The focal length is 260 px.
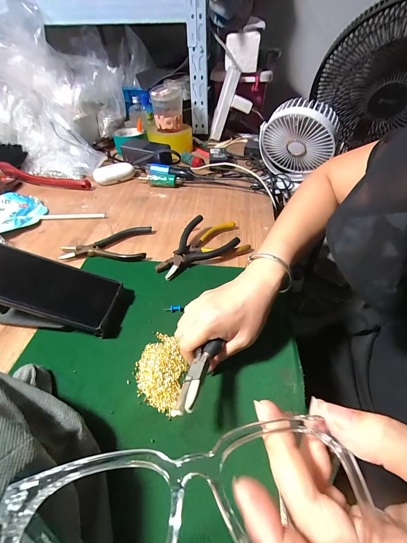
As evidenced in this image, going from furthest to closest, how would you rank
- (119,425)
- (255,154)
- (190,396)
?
1. (255,154)
2. (119,425)
3. (190,396)

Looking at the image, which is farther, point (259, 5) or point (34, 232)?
point (259, 5)

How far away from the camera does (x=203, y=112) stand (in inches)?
29.63

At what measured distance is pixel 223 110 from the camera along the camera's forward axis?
71.8 centimetres

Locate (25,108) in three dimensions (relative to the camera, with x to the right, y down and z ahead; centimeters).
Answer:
(-42.1, -38.5, 60.5)

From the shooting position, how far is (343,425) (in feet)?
0.382

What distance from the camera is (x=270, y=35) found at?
868 millimetres

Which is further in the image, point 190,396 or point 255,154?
point 255,154

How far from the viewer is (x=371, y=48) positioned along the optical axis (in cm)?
60.1

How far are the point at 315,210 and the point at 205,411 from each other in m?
0.254

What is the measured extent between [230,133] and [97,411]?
2.632 ft

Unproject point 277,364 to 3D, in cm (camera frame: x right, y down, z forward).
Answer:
(8.1, 10.1, 27.8)

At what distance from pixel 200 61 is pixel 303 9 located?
613 mm

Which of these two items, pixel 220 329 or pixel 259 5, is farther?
pixel 259 5

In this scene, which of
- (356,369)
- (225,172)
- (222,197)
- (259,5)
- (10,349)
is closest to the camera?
(10,349)

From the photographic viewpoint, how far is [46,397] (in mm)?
218

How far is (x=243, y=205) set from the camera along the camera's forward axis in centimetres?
51.3

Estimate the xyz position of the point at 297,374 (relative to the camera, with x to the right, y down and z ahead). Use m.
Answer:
(0.099, 0.108, 0.269)

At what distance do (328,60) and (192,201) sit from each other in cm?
55.6

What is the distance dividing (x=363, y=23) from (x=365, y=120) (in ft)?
0.686

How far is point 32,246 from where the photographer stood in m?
0.429

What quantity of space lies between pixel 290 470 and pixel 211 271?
0.938 ft

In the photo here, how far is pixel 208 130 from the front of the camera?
31.23 inches
